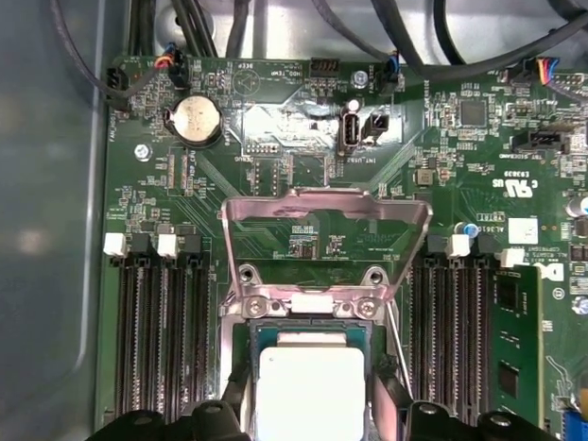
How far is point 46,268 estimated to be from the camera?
12.9 cm

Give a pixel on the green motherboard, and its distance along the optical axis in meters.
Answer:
[461, 161], 0.169 meters

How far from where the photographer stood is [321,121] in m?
0.17

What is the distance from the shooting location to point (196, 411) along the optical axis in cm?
10.0

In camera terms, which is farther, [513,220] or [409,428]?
[513,220]

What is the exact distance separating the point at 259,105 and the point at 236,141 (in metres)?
0.02

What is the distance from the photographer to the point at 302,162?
0.547 ft

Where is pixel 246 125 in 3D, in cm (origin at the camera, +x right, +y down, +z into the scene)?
(-2.1, -4.2, 16.7)

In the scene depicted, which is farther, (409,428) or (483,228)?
(483,228)

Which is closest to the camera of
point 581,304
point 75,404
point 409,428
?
point 409,428

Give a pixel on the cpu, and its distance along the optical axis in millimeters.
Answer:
(310,394), 147 millimeters

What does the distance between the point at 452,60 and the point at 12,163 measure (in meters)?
0.18

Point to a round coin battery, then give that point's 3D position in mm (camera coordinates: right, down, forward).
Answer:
(196,119), at (-42, -43, 161)

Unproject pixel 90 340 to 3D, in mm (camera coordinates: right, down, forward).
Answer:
(-85, 50, 154)

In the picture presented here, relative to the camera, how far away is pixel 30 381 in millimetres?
121

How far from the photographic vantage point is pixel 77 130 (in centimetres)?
14.7

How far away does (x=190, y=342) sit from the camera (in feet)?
0.52

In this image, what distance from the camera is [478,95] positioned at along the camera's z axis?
0.562ft

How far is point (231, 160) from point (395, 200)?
0.07 metres

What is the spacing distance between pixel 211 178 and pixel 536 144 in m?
0.14
